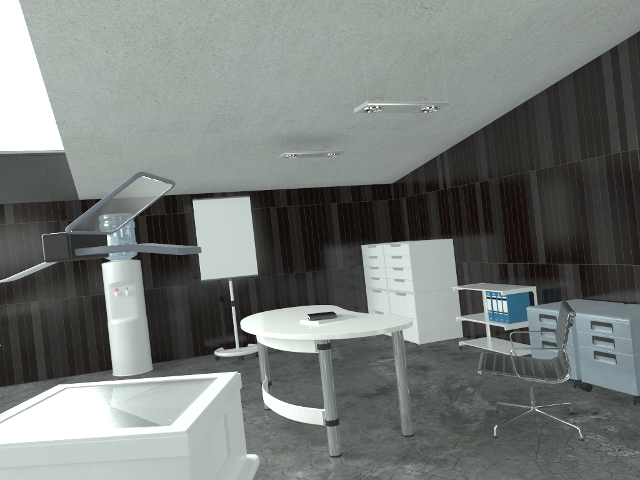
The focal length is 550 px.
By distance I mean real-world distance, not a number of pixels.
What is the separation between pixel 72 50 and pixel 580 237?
410 centimetres

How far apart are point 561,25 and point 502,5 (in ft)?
2.09

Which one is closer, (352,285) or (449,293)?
(449,293)

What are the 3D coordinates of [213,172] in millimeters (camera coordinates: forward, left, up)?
(6034, 1160, 731)

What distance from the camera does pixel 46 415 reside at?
1350mm

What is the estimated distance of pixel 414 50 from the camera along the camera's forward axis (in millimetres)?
3868

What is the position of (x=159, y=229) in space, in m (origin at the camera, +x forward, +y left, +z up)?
(6.62, 1.92, 0.12)

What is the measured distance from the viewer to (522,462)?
3.02 meters

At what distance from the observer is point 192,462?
1.16 metres

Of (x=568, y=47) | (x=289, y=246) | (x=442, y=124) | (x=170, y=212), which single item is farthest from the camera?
(x=289, y=246)

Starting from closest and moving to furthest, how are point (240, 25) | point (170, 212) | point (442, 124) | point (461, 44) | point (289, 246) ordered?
point (240, 25)
point (461, 44)
point (442, 124)
point (170, 212)
point (289, 246)

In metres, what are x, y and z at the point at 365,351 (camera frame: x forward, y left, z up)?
(6.21, -0.51, -1.25)

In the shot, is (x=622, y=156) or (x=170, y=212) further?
(x=170, y=212)

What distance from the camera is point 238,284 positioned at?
693 centimetres

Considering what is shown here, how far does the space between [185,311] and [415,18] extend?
453 cm

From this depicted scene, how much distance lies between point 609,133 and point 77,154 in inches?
175

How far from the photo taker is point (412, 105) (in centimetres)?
363

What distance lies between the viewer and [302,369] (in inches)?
221

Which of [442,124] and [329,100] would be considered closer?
[329,100]

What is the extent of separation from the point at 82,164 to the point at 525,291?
170 inches

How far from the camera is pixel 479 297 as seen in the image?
6.15m

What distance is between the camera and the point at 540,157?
5068mm

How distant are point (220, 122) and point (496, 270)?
10.5ft
